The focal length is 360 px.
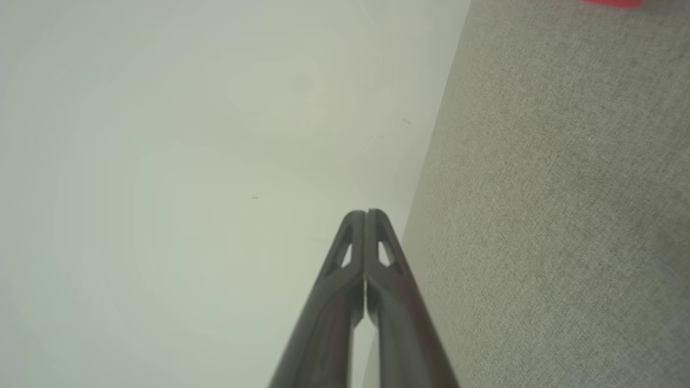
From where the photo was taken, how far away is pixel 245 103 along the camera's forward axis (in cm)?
49.7

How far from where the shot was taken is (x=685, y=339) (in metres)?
0.119

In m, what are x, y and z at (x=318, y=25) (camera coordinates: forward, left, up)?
(0.462, 0.033, 0.212)

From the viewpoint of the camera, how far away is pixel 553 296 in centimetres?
19.0

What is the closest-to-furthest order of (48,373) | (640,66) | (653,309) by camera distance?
(653,309) → (640,66) → (48,373)

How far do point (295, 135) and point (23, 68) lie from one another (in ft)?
1.105

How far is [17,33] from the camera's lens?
448 mm

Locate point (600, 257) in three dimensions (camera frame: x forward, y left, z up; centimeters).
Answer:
(16.3, -12.7, -3.1)

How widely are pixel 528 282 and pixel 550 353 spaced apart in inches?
1.73

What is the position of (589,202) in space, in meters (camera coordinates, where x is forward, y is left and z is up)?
(0.175, -0.129, -0.004)

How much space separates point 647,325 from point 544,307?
63 millimetres

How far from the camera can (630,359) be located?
13.9 centimetres

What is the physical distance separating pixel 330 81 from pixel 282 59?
0.067 metres

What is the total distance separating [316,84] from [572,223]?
385 millimetres

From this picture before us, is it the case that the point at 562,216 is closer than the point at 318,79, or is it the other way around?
the point at 562,216

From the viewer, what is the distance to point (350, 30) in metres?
0.467

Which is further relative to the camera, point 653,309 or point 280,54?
point 280,54

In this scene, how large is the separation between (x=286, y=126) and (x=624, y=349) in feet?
1.497

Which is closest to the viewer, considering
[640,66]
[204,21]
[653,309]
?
[653,309]

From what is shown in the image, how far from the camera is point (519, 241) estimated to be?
224 mm

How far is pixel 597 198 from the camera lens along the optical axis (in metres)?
0.171

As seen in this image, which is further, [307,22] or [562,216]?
[307,22]

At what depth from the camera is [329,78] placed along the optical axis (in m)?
0.489
